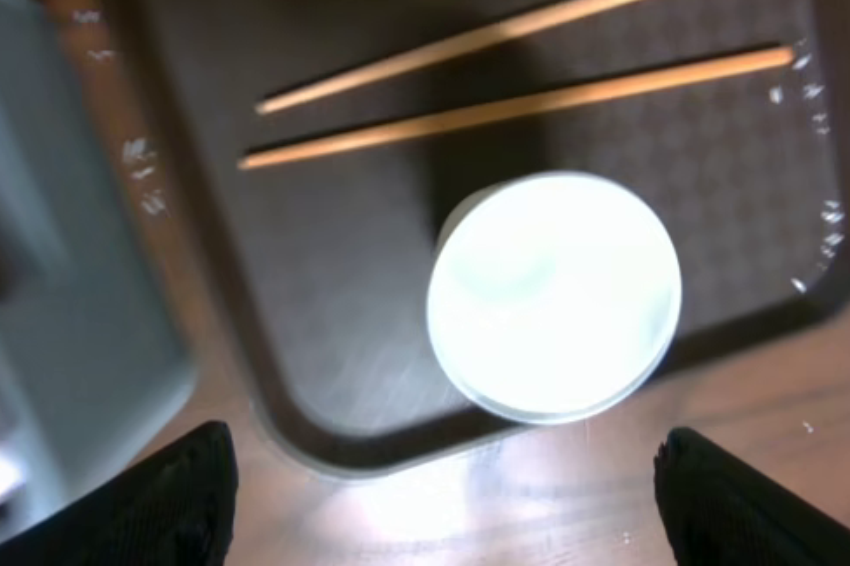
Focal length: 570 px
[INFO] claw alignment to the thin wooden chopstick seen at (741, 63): Right: 12.9 centimetres; up: 3.8 centimetres
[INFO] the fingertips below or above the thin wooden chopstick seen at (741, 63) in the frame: Below
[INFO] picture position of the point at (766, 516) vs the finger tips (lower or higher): Lower
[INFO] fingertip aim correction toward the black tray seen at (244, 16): Left: 8.0 centimetres; up: 5.8 centimetres
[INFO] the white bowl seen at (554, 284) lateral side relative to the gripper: Right
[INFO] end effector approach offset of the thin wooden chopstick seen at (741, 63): 18.9 centimetres
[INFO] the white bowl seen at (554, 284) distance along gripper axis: 7.7 centimetres
